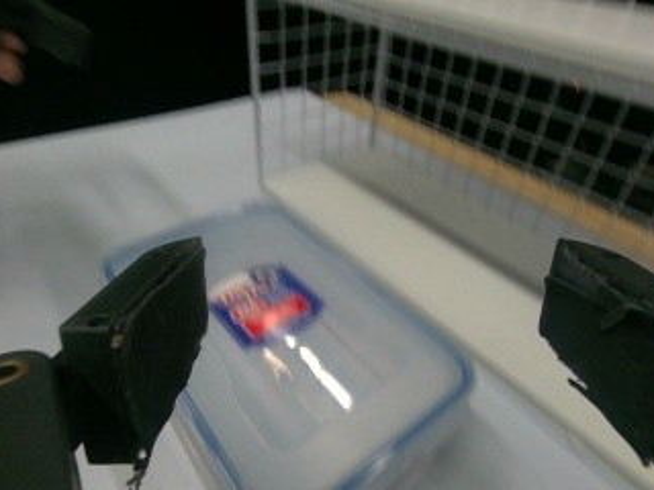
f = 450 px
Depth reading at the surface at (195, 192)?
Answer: Approximately 446 mm.
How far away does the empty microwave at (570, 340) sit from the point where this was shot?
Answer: Not visible.
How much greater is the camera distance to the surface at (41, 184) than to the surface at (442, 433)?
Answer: Approximately 187 mm.
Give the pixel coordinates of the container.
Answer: (291, 352)
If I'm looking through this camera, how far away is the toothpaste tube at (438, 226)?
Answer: No toothpaste tube visible.
